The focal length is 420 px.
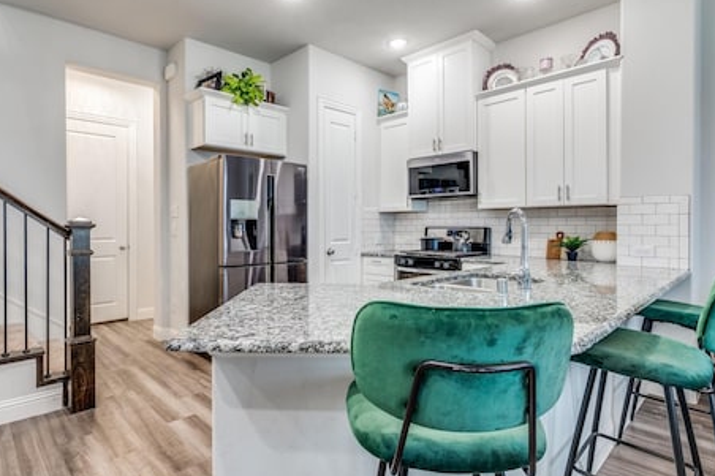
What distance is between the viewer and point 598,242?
10.5ft

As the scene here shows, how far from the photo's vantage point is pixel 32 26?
306 cm

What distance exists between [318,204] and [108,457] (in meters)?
2.54

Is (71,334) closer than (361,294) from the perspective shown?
No

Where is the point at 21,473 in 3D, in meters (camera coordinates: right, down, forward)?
(-1.57, 1.10, 1.89)

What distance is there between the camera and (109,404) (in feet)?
8.66

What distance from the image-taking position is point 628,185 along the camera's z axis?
2.94m

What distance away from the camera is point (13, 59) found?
2.98 m

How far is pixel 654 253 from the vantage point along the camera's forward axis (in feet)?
9.39

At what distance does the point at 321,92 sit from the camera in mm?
4004

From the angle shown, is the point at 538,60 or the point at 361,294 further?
the point at 538,60

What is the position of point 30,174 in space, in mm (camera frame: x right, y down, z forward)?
(-2553, -494, 3094)

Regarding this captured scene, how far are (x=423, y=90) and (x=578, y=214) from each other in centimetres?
175

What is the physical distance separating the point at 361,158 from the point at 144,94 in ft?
9.63

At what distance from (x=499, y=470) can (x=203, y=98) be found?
3.47 metres

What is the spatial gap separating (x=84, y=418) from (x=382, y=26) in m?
3.58

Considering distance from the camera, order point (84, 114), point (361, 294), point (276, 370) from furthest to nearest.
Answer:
point (84, 114), point (361, 294), point (276, 370)

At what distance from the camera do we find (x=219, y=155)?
346 cm

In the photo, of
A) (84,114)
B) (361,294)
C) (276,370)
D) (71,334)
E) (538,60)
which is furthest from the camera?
(84,114)

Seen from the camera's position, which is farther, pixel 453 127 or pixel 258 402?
pixel 453 127

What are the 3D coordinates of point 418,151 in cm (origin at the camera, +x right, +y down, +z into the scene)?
(57, -85, 409)

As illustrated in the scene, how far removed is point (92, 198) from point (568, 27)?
5122 mm

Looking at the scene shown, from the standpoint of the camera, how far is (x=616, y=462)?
212 centimetres
